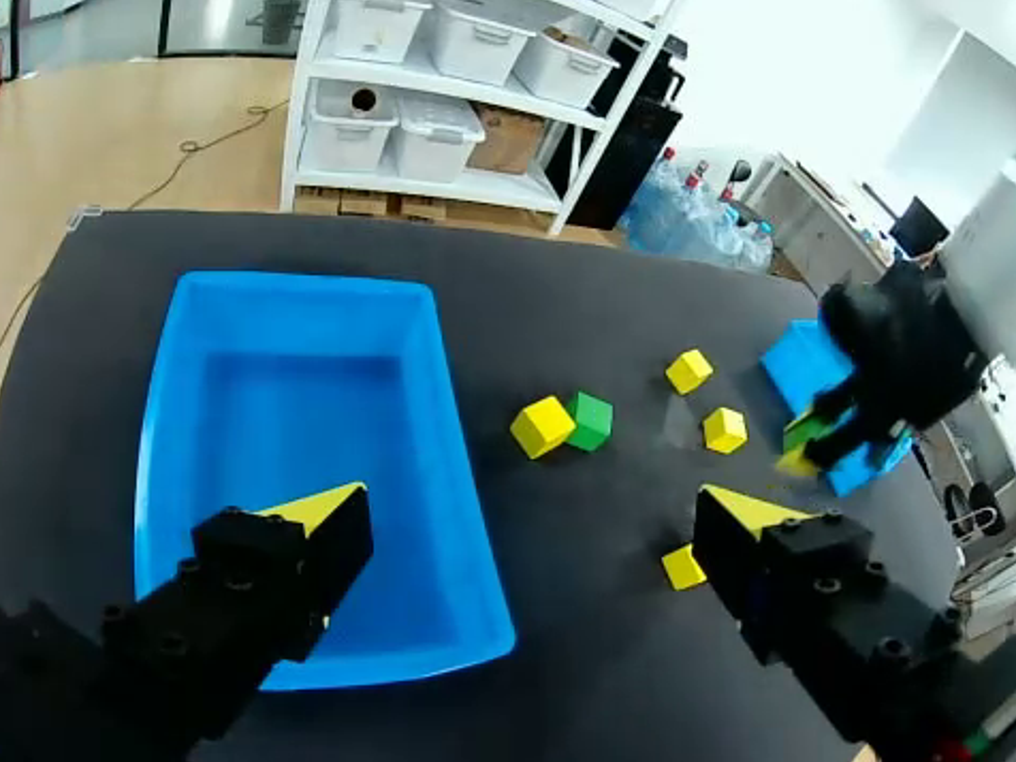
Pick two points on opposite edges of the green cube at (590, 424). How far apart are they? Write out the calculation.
Actual size ≈ 4.3 cm
Endpoints: (590, 395), (590, 451)
Size in pixels = 451 − 395 = 56 px
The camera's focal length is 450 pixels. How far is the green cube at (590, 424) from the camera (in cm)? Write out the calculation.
Depth = focal length × actual size / size in pixels = 450 × 4.3 / 56 = 34.6 cm
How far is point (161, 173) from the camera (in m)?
1.179
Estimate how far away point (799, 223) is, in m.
2.676
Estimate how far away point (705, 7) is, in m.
1.704
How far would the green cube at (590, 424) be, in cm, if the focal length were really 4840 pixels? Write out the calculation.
Depth = focal length × actual size / size in pixels = 4840 × 4.3 / 56 = 371.6 cm
